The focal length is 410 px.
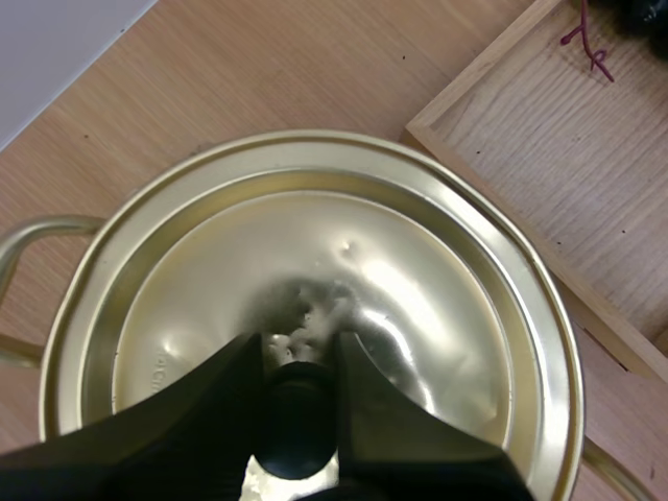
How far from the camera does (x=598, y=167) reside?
0.195m

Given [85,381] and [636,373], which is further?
[636,373]

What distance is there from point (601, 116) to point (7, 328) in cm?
31.7

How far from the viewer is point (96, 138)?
211mm

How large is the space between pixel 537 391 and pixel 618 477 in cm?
11.6

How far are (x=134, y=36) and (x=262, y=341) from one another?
0.608 ft

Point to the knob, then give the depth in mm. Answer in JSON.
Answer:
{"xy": [301, 418], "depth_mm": 113}

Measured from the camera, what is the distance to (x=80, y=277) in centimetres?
13.2

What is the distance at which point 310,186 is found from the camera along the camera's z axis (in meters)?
0.138

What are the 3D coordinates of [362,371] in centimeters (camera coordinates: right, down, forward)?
(0.5, 3.1, 10.3)

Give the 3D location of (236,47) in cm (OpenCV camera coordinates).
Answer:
(-5.5, -10.6, 21.2)

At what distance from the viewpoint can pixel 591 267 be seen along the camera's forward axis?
0.631ft

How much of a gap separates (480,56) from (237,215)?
0.436ft

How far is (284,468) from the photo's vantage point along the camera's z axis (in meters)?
0.111

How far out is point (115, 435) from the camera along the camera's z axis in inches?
2.69

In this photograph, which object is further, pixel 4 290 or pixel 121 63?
pixel 121 63

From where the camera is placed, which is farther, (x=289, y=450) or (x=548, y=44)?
(x=548, y=44)

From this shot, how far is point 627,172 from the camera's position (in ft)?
0.638
